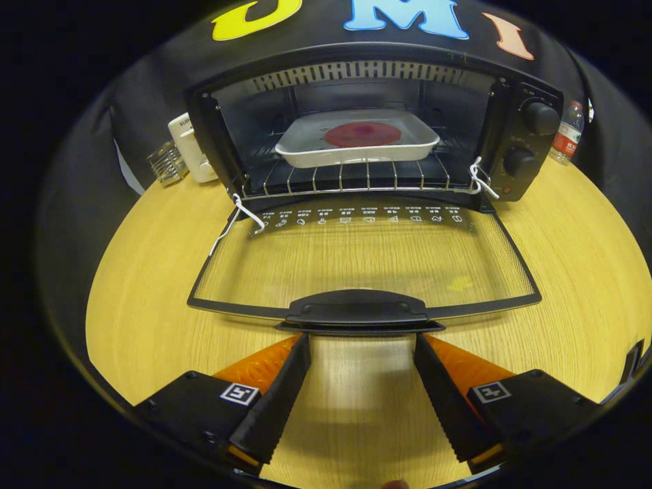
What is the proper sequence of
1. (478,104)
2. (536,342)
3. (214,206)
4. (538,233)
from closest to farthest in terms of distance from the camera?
(536,342), (478,104), (538,233), (214,206)

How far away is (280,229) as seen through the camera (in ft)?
0.716

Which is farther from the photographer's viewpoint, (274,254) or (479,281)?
(274,254)

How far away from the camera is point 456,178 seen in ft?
0.546

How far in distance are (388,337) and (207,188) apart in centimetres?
36.3

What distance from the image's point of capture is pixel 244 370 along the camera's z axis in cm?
9.3

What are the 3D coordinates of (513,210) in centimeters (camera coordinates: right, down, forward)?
(21.9, -5.1, 19.3)

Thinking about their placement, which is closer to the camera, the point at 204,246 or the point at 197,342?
the point at 197,342

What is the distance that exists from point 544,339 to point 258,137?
0.373 metres

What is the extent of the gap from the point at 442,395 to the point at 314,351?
0.324 ft

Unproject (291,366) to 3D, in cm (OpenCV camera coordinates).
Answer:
(-2.2, 7.5, 10.4)

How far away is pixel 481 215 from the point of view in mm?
164

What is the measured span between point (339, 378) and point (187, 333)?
0.503ft

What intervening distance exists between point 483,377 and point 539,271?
0.165 metres

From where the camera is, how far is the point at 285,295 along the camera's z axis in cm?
17.6

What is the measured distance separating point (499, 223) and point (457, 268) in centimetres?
5.8

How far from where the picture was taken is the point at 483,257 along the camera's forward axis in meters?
0.164

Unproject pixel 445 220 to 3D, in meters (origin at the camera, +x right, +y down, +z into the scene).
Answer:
(0.115, -0.028, 0.192)

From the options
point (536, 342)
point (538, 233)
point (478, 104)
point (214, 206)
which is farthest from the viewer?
point (214, 206)

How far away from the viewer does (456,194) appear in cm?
17.0

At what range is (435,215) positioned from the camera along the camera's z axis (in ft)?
0.644

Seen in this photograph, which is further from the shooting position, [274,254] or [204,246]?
[204,246]

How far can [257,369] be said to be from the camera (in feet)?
0.312
